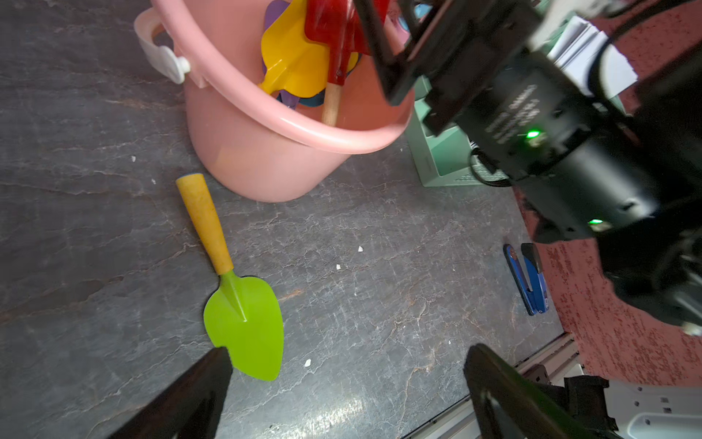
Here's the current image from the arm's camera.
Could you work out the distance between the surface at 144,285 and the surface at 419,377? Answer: Roughly 35.9 centimetres in a straight line.
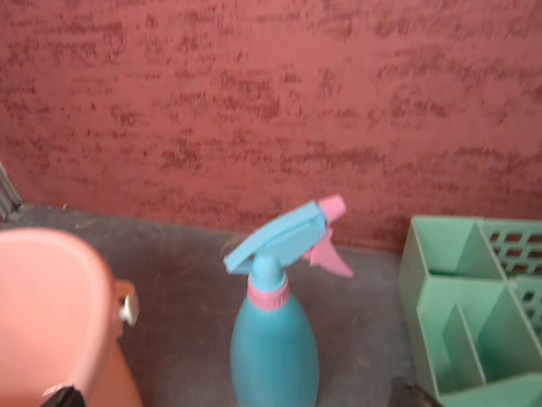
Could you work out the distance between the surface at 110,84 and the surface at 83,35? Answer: Roughly 6.1 centimetres in a straight line.
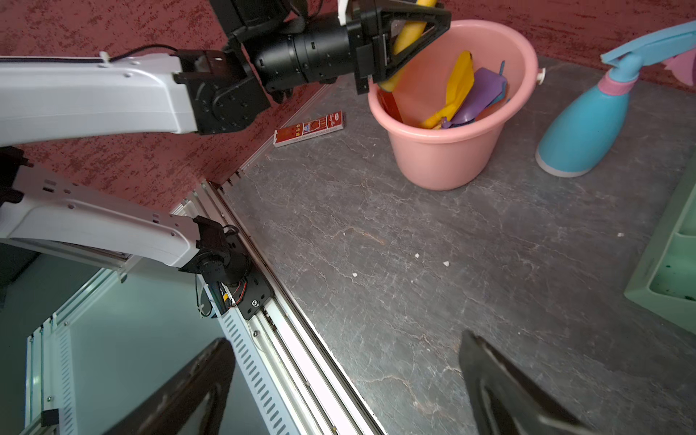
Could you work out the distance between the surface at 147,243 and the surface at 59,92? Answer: Roughly 18.6 centimetres in a straight line.
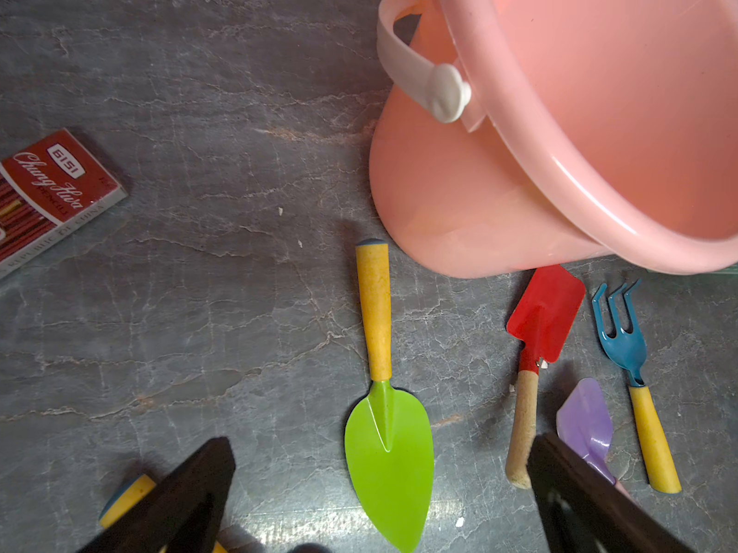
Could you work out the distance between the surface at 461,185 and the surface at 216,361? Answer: Roughly 19.4 centimetres in a straight line.
